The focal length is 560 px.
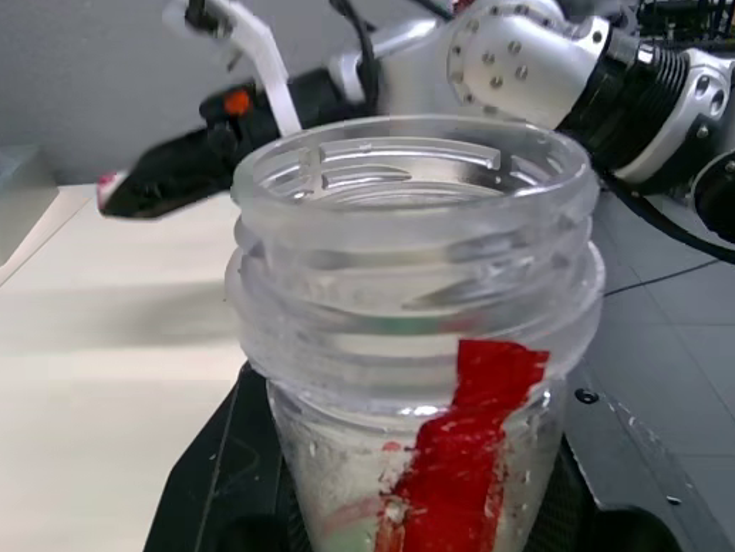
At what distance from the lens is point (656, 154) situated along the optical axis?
0.860 feet

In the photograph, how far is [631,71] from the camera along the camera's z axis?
25.1cm

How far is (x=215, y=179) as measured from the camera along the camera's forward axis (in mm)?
286

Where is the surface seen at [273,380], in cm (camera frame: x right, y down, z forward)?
(-1.0, 1.1, 6.0)

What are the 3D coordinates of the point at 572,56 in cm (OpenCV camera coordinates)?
(9.0, -9.6, 25.0)

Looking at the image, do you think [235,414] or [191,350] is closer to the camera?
[235,414]

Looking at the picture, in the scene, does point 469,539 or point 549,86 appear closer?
point 469,539

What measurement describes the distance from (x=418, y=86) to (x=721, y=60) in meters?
0.136

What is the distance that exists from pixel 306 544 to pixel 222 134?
23.8 centimetres

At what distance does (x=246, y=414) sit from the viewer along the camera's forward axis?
0.225ft

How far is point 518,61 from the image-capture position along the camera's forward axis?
0.829ft

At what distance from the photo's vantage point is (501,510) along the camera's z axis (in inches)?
2.38

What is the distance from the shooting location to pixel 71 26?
57.8 cm

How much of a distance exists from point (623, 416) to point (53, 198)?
62.1 cm

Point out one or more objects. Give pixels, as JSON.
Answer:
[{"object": "juice bottle", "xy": [417, 374]}]

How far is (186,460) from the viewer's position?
64 mm

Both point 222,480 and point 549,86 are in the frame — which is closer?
point 222,480

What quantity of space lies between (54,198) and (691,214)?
0.569m
